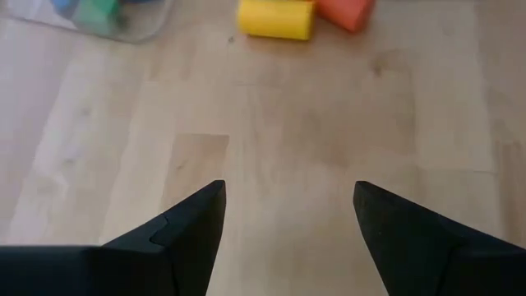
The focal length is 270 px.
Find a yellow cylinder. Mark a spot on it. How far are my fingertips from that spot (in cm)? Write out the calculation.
Where the fingertips would meet: at (290, 197), depth ≈ 11.0 cm
Yellow cylinder: at (278, 19), depth ≈ 21.4 cm
Forward = object depth − fingertip depth = 21.4 − 11.0 = 10.4 cm
Right of the fingertips ≈ 0.0 cm
Down from the fingertips ≈ -12.5 cm
Total distance = √(forward² + right² + down²) = √(10.4² + 0.0² + (-12.5)²) = 16.3 cm
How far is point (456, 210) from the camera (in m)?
0.17
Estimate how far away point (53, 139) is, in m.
0.25
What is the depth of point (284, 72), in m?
0.23
